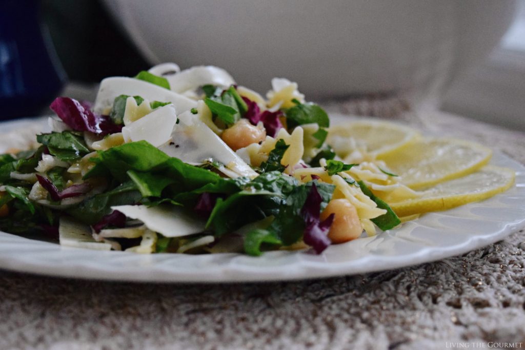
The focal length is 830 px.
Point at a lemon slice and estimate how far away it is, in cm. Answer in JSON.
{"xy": [459, 191], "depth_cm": 31.0}
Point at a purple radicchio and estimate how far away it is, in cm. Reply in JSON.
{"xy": [83, 117], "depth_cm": 29.8}
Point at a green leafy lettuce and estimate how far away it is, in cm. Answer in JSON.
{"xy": [64, 145], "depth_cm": 29.3}
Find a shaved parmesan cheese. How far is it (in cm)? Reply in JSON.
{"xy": [138, 90], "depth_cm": 31.0}
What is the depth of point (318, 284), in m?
0.26
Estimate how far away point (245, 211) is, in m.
0.27
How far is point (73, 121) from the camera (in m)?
0.30
